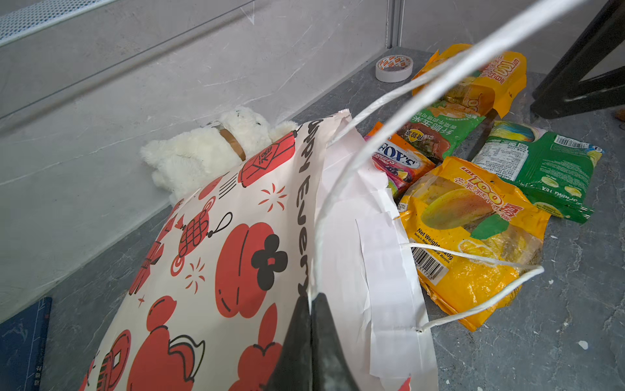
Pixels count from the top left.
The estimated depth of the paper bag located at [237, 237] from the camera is 6.3 inches.
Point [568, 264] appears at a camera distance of 10.1 inches.
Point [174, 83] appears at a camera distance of 15.4 inches.
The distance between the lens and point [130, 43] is 13.1 inches.
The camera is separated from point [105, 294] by 13.9 inches.
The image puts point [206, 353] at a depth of 5.0 inches.
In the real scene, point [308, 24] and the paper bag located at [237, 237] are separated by 20.4 inches, point to point.
